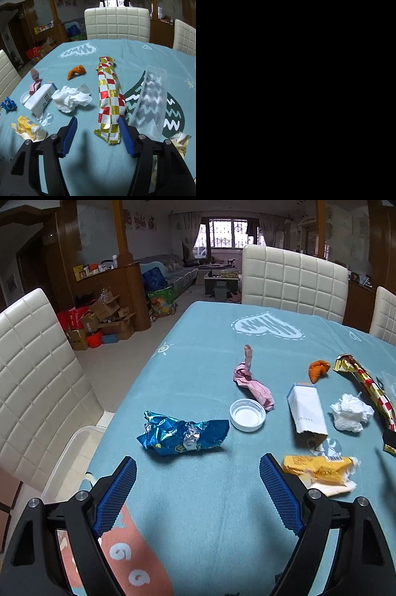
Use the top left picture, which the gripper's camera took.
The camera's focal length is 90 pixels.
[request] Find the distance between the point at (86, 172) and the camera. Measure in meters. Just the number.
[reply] 0.099
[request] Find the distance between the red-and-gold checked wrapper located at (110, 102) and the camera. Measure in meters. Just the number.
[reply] 0.123
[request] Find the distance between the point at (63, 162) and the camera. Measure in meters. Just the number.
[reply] 0.110
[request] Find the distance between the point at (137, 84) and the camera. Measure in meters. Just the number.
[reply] 0.189
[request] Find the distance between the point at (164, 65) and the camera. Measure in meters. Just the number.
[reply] 0.228
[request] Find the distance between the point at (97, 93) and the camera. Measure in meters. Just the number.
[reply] 0.187
